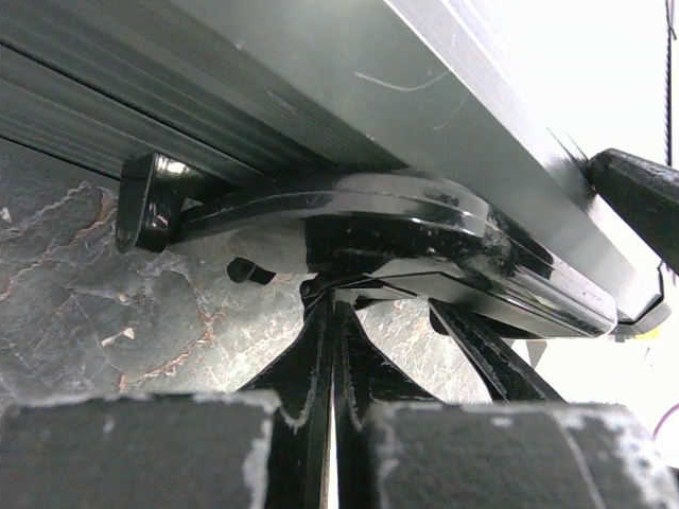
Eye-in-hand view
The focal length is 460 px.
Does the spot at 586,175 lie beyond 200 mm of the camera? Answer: No
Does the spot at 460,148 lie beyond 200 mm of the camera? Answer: No
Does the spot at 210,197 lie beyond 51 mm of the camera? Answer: Yes
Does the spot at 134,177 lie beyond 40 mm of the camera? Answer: Yes
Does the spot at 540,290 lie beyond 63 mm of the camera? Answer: Yes
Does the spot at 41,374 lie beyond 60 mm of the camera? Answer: Yes
